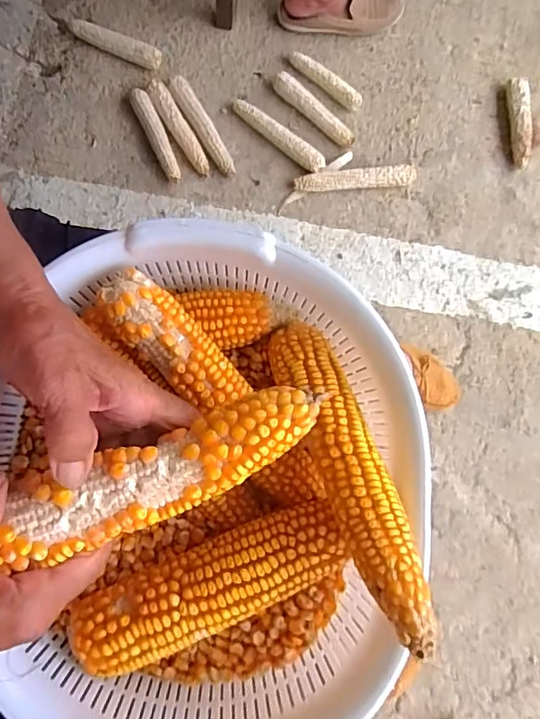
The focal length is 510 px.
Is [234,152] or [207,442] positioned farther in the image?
[234,152]

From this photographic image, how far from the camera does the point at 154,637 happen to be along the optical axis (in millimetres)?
314

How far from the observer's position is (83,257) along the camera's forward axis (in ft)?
1.049

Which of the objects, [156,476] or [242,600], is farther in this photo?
[242,600]

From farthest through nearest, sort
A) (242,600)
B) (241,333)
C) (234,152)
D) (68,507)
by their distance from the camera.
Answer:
(234,152) > (241,333) > (242,600) > (68,507)

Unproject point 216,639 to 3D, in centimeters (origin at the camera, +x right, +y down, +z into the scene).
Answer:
(-4.0, 18.6, 35.7)

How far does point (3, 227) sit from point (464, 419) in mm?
769

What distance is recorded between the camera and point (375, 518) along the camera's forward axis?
292 millimetres

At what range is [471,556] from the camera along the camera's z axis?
84.3cm

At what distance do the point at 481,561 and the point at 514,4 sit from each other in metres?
0.984

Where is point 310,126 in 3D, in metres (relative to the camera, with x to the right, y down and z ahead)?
(0.064, -0.420, 0.907)

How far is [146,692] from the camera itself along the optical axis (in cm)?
33.7

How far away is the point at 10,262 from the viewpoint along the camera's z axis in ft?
0.849

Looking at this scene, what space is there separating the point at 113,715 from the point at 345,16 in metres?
1.034

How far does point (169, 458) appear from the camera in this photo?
10.87 inches

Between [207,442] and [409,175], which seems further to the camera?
[409,175]

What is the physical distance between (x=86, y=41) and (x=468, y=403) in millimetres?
902

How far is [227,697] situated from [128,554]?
0.347ft

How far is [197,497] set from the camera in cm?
27.9

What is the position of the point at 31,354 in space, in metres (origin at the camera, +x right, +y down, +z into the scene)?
(-0.121, -0.003, 0.240)

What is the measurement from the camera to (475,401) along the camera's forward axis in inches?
34.58

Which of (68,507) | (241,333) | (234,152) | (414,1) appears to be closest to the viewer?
(68,507)

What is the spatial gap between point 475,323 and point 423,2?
626 mm
